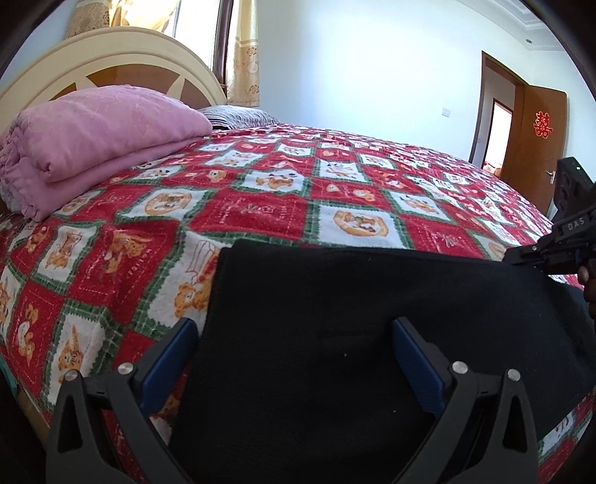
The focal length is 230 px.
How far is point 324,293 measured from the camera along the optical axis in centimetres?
11.3

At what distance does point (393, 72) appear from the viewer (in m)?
1.569

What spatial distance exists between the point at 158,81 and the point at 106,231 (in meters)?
1.031

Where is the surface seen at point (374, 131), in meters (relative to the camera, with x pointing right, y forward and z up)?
(0.859, 1.991, 1.262)

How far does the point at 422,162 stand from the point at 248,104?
1412 millimetres

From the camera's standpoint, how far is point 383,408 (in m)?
0.084

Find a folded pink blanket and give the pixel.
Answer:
[93,141]

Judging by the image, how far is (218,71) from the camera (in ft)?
4.192

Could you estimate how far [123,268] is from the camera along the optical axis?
12.8cm

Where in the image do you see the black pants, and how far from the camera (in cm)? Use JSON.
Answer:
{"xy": [335, 335], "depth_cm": 10.6}

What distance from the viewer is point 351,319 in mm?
110

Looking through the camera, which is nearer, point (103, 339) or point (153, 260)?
point (103, 339)

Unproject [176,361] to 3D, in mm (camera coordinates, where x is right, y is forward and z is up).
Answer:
(-50, 83, -47)

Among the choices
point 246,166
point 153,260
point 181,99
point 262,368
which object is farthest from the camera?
point 181,99

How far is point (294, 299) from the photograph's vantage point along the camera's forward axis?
10.8 cm

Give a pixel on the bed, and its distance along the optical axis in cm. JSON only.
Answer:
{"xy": [372, 156], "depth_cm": 50.9}

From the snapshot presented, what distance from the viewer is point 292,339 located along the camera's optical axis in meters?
0.100

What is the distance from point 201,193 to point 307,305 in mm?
184

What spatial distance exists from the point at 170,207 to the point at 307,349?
0.616 ft

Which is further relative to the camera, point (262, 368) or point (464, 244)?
point (464, 244)
